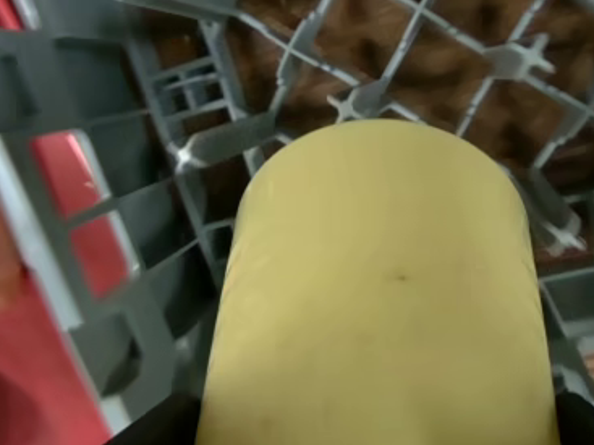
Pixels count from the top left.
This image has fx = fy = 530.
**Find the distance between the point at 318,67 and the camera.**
approximately 21.3 centimetres

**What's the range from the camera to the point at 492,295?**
approximately 8.0 centimetres

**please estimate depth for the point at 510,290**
approximately 8.3 centimetres

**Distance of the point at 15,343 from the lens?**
approximately 32.8 centimetres

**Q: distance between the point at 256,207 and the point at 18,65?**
approximately 13.5 centimetres

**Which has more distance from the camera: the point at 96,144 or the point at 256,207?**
the point at 96,144

